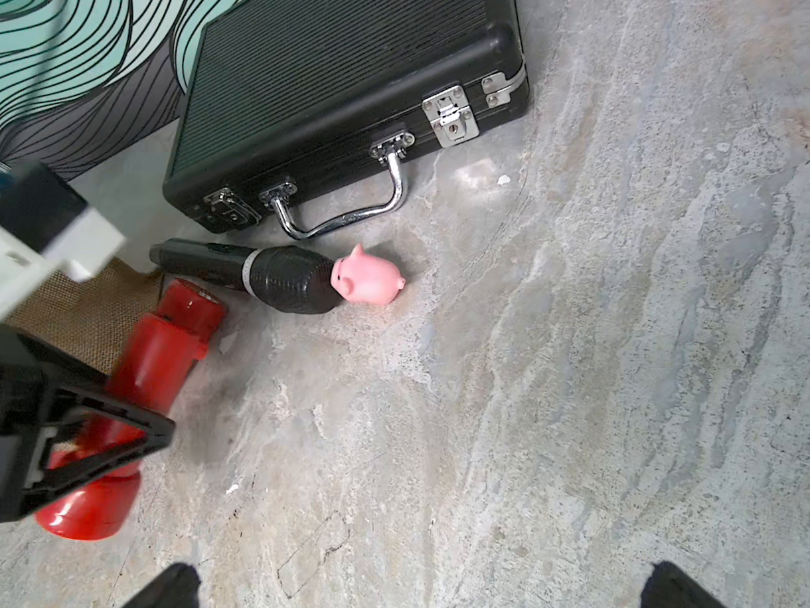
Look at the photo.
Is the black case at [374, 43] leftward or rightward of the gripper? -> The black case at [374, 43] is positioned to the gripper's left.
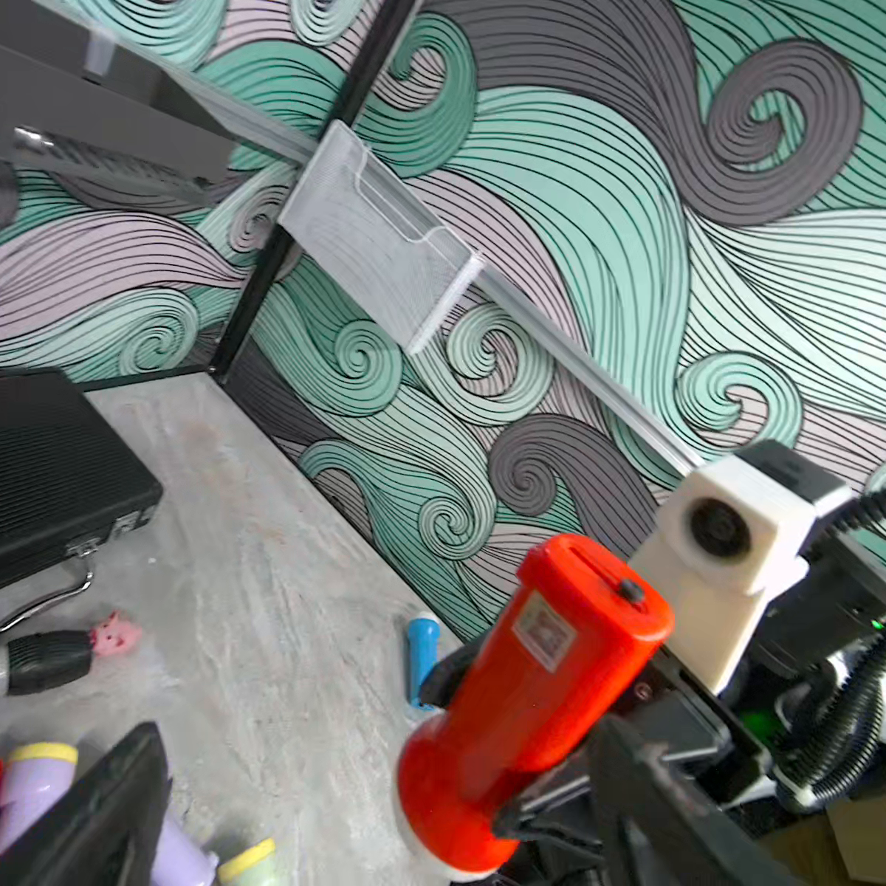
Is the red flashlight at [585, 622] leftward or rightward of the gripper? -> The red flashlight at [585, 622] is positioned to the gripper's right.
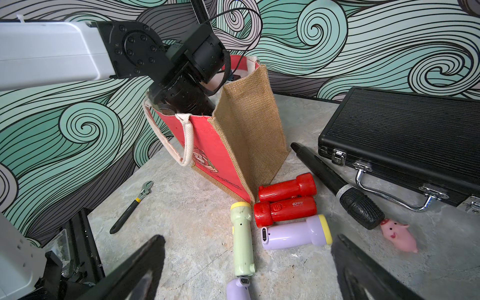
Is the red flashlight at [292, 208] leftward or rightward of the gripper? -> The red flashlight at [292, 208] is positioned to the gripper's right.
